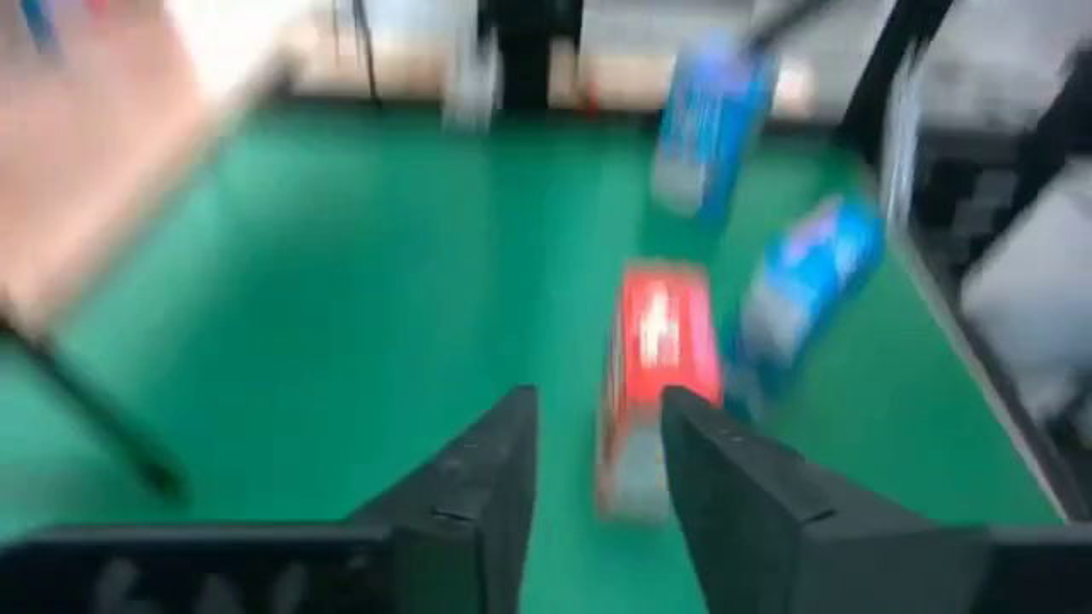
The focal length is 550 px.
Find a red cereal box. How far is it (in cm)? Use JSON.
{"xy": [666, 338], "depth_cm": 24.8}
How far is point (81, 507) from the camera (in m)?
0.31
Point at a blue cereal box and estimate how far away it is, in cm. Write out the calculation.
Position in the image: (722, 79)
Endpoints: (664, 114), (753, 139)
Span in the image = sqrt((753 - 664)**2 + (139 - 114)**2) = 92 px
Real span ~ 7.7 cm
Distance = focal length * real span / span in the image = 550 * 7.7 / 92 = 46.0 cm
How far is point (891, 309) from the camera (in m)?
0.45
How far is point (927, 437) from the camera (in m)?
0.37
